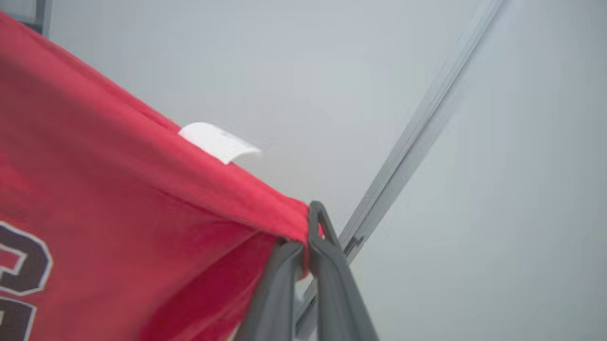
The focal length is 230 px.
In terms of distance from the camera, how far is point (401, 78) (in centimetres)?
40.7
